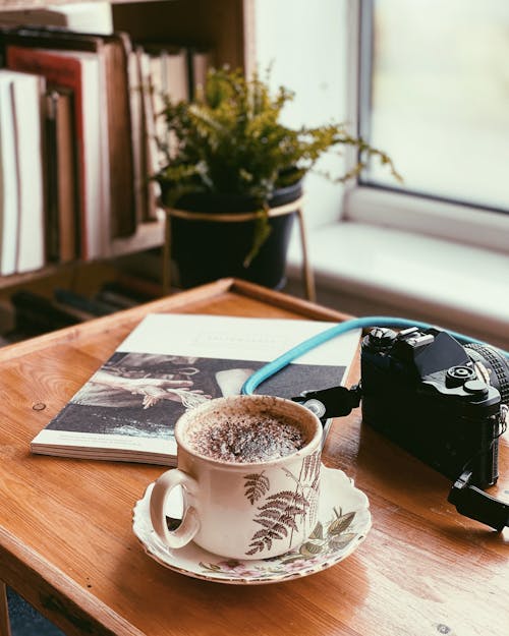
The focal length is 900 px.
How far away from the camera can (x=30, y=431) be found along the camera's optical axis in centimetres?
84

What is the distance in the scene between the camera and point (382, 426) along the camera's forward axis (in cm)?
82

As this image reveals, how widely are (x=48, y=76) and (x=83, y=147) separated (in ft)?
0.40

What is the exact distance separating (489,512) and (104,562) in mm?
291

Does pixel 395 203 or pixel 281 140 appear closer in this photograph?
pixel 281 140

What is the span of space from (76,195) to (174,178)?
224 mm

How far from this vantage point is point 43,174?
1.42m

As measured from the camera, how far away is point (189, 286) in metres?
1.46

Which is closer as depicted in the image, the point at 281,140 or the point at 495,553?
the point at 495,553

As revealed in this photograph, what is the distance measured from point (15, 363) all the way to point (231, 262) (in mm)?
488

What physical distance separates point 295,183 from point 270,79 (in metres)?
0.35

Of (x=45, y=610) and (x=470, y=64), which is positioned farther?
(x=470, y=64)

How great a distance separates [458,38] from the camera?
166 cm

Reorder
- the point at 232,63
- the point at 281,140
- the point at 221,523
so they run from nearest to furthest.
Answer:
the point at 221,523
the point at 281,140
the point at 232,63

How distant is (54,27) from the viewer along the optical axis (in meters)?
1.59

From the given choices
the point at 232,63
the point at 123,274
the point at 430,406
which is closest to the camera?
the point at 430,406

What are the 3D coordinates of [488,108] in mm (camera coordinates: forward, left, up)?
(1658, -430, 386)

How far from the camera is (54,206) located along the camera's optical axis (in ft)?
4.81

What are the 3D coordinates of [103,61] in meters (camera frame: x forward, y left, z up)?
(1.42, 0.24, 0.40)

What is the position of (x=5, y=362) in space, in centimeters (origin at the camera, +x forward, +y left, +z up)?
(99, 27, -5)

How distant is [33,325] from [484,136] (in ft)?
3.03

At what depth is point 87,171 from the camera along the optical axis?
1449 mm

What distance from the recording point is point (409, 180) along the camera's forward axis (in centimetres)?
182
